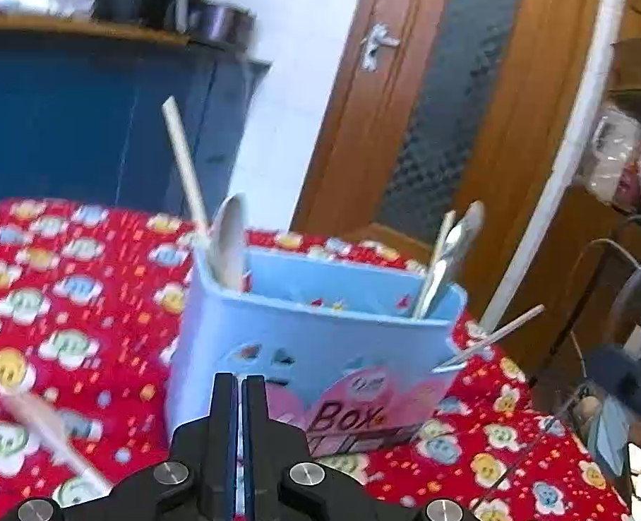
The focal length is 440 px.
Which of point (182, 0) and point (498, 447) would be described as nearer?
point (498, 447)

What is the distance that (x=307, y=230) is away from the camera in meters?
1.696

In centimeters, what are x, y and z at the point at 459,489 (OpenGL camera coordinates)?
(10.4, -15.7, -26.6)

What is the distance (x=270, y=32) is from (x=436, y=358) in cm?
154.9

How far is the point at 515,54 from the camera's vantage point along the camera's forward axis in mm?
1333

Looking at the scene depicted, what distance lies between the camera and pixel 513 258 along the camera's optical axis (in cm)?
158.7

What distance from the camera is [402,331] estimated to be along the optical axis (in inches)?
9.23

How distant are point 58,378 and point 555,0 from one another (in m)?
1.771

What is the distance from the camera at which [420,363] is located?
0.838 feet

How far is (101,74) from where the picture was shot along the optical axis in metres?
0.723

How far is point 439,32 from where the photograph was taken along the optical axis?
1.361m

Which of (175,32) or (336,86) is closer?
(175,32)

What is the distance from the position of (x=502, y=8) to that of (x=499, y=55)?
18.1cm

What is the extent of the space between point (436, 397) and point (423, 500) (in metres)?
0.073

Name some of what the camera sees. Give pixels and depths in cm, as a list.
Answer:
- wooden spoon (49, 429): 19.2 cm
- box (310, 348): 21.8 cm

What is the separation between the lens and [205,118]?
1.261 m

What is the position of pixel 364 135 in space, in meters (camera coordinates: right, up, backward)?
(0.169, 0.451, -1.536)
